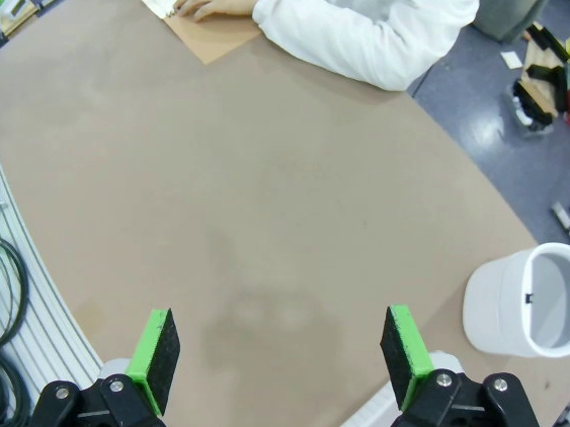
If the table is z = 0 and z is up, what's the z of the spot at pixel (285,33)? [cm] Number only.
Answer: 4.3
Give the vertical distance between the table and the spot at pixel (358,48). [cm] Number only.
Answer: 6.4
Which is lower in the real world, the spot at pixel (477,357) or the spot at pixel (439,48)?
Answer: spot at pixel (477,357)
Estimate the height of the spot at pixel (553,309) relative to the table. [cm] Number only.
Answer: 6.6
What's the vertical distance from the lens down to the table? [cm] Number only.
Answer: 46.2
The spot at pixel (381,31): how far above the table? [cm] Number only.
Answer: 8.0
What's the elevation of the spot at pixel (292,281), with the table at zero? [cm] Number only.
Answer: 0.0
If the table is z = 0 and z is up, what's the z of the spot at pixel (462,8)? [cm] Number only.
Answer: 13.4
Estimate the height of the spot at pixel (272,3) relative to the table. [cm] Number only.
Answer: 6.4
